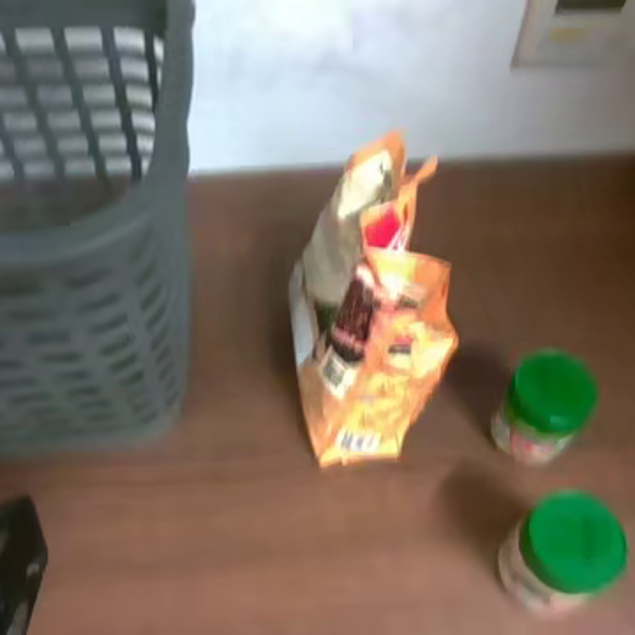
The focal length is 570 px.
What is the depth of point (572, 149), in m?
0.780
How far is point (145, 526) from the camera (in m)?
0.449
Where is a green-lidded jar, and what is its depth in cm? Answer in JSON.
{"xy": [561, 556], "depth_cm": 37.1}
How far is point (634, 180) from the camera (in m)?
0.758
